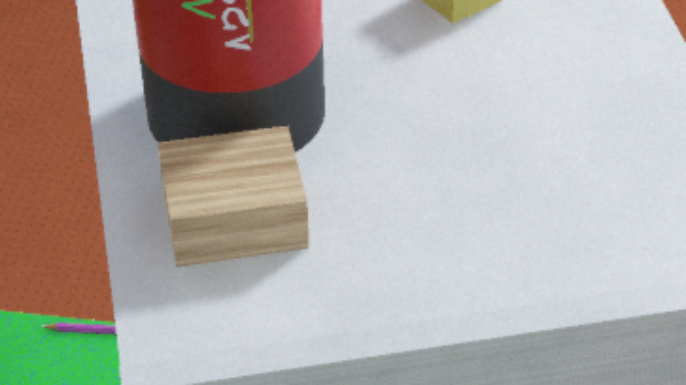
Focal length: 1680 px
From the viewpoint of this photo, the block at pixel column 233, row 195 is 64.6 centimeters away.
The point at column 95, row 348 appears at a camera distance of 138.6 centimeters.
The point at column 598, row 2 has a depth from the camera of 78.1 centimeters.
In camera coordinates, the point at column 112, row 333 has a depth of 139.3 centimeters.
The depth of the point at column 85, row 267 is 262.2 centimeters.
The real-world distance between the block at pixel column 233, row 195 and the point at column 95, row 348 is approximately 76.8 centimeters.
The distance between the lens and the point at column 641, row 91 is 73.1 centimeters.
From the lens, the point at column 445, row 233 is about 66.5 centimeters away.
